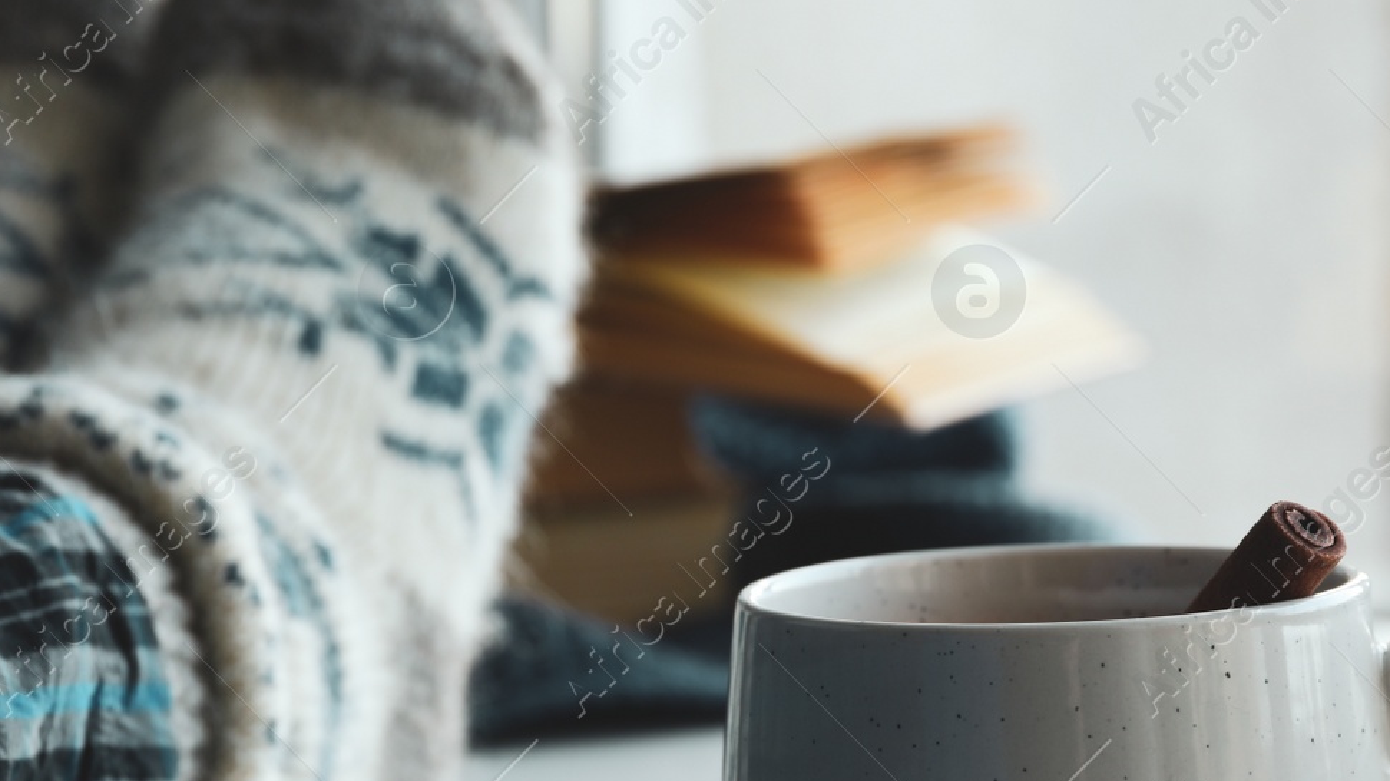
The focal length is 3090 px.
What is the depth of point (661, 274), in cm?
79.9
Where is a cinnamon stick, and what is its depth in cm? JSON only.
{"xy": [1274, 561], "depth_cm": 45.9}
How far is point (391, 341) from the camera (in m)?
0.676
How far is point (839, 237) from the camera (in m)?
0.795
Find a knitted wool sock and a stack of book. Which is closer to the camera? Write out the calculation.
Knitted wool sock: at (321, 407), depth ≈ 65.1 cm
Stack of book: at (780, 338), depth ≈ 77.3 cm
Compare the depths: 65.1 < 77.3
Closer to the camera: knitted wool sock
